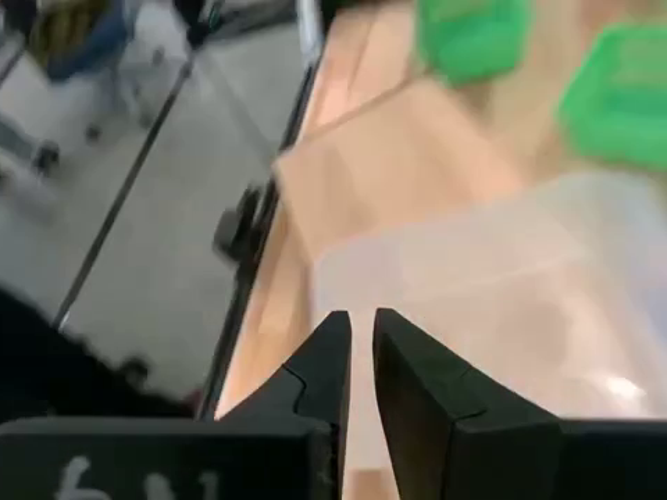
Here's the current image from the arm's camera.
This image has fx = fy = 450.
Q1. What distance is the spot at column 321, row 67 from the camera at, in inches? Number only.
A1. 25.2

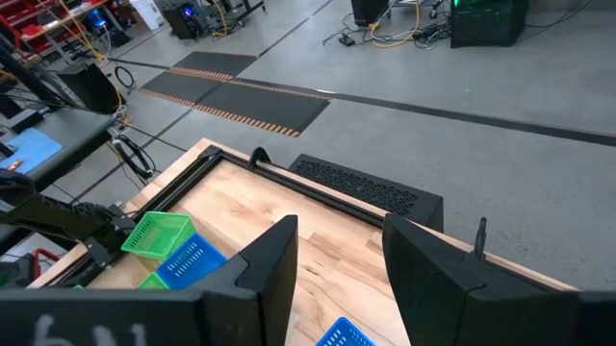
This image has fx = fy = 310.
Q2. What distance is the spot at column 365, row 95 from the camera at, in inches? Number only.
A2. 104.9

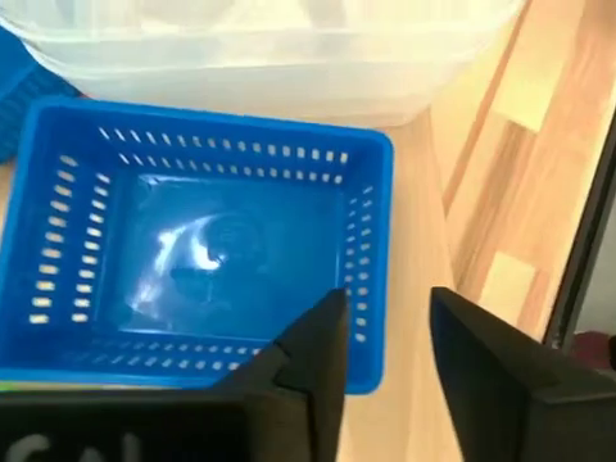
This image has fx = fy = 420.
Q3. What distance is the spot at column 538, row 164 from the camera at, in inches? Number only.
A3. 12.0

